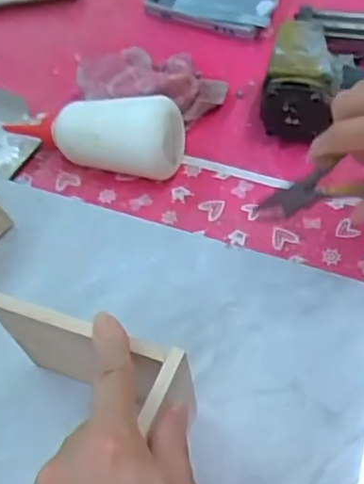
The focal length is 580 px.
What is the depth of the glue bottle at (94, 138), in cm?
48.9
